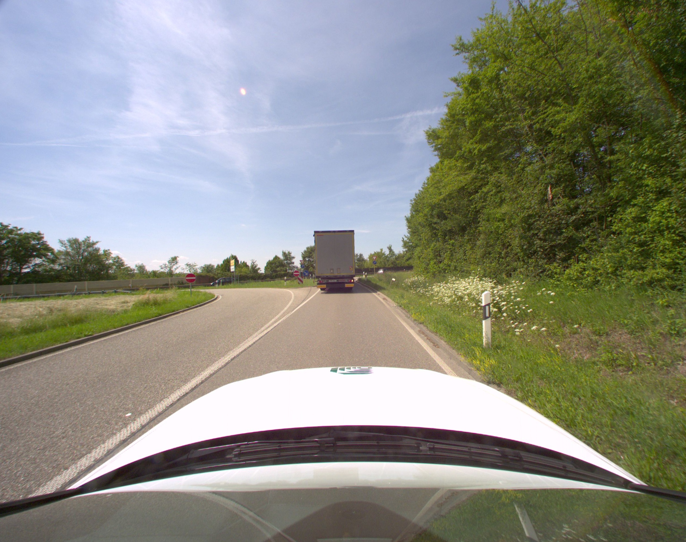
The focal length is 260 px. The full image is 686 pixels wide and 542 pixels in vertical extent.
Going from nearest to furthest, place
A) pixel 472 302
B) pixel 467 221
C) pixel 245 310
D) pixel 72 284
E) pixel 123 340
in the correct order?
pixel 123 340
pixel 472 302
pixel 245 310
pixel 467 221
pixel 72 284

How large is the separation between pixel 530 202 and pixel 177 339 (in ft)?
35.0

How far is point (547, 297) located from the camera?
6.35 meters

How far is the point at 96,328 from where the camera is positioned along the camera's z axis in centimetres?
684

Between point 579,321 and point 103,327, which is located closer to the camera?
point 579,321

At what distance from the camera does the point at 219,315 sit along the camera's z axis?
31.0ft

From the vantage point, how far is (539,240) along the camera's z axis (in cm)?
859

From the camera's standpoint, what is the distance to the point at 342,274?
52.9 feet

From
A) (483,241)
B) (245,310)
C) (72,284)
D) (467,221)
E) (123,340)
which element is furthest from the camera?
(72,284)

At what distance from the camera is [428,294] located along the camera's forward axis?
466 inches

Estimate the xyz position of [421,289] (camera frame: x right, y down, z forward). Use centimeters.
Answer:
(386, 106, 1339)

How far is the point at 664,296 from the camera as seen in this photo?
14.9ft

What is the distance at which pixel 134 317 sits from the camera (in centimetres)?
826

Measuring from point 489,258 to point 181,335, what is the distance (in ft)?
37.8

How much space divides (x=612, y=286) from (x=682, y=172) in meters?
2.31

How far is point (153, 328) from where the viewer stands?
293 inches

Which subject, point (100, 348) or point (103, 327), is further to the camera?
point (103, 327)

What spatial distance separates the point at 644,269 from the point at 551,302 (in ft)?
5.00

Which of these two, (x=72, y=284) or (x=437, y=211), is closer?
(x=437, y=211)

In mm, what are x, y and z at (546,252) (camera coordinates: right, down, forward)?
(5884, -499, 7605)

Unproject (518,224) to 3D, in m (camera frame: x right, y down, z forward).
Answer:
(5.59, -1.47, 8.43)

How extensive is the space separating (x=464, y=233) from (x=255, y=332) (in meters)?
13.3

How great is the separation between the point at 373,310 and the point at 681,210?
7625 mm
